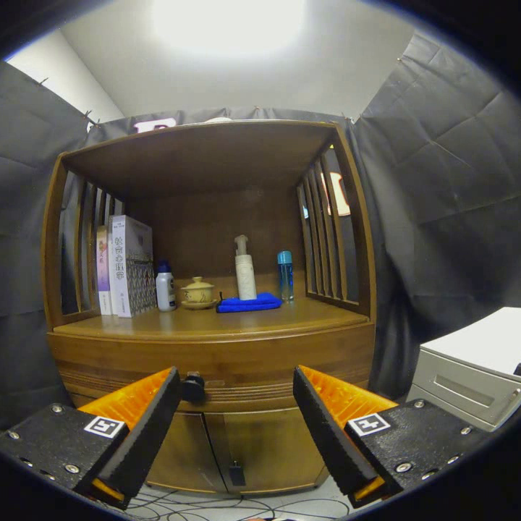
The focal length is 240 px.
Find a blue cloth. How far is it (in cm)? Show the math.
Location: (265, 302)
Opposite edges: (219, 305), (279, 299)
Apparent size = sqrt((279 - 219)**2 + (305 - 299)**2) = 60 px
True size ~ 12.8 cm
Distance = focal length * true size / apparent size = 240 * 12.8 / 60 = 51.2 cm
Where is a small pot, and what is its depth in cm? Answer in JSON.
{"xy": [197, 291], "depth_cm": 53.5}
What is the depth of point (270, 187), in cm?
64.0
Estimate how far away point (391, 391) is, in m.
0.882
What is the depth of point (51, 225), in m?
0.322
